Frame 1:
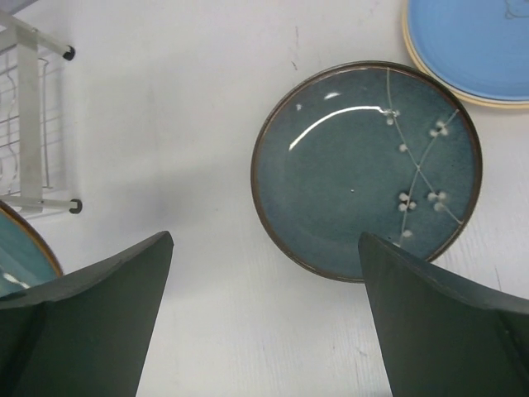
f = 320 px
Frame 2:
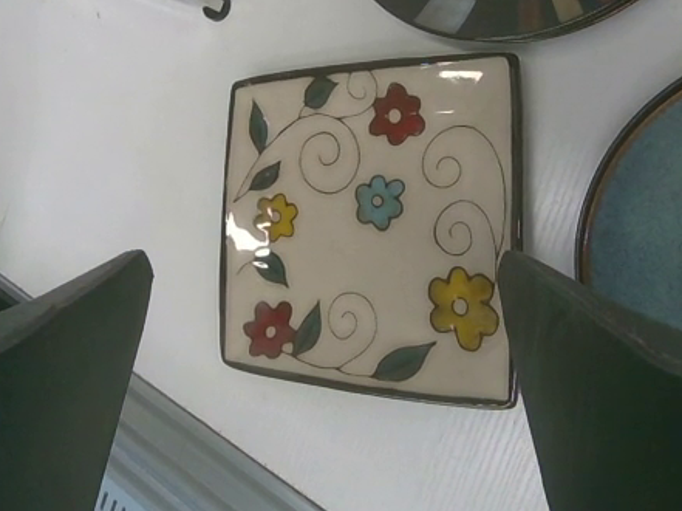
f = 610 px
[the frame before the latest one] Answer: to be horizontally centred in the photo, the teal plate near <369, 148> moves left.
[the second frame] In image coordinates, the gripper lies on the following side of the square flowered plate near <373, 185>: left.
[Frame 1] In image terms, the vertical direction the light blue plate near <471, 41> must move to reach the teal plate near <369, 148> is down.
